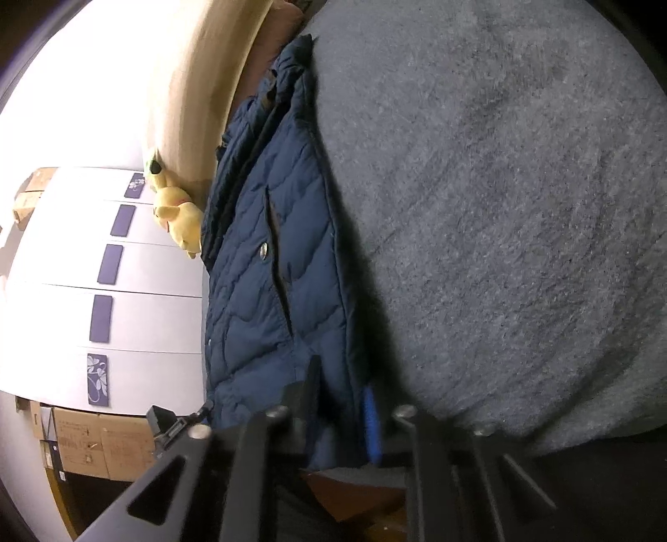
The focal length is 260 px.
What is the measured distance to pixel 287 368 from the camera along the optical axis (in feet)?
0.584

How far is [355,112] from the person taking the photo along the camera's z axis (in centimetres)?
15.5

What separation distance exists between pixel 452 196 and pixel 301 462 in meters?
0.118

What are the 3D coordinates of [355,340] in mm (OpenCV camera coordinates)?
(9, 24, 125)

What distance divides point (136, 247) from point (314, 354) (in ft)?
6.528

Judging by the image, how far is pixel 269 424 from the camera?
74 mm

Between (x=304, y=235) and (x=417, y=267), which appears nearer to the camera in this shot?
(x=417, y=267)

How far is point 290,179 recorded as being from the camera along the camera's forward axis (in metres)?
0.196

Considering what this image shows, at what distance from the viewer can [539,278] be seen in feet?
0.222

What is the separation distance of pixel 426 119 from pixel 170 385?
5.694ft

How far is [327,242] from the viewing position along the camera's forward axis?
14.9cm

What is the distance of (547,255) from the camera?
0.064 m

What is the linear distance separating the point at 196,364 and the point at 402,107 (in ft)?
5.678

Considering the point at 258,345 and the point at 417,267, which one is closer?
the point at 417,267

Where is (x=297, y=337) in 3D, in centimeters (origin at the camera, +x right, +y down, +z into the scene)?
(-2.6, 2.9, 16.8)

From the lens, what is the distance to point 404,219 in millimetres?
123

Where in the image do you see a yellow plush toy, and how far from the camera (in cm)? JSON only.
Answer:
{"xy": [177, 213], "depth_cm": 72.8}

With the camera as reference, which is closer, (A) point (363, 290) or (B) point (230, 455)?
(B) point (230, 455)
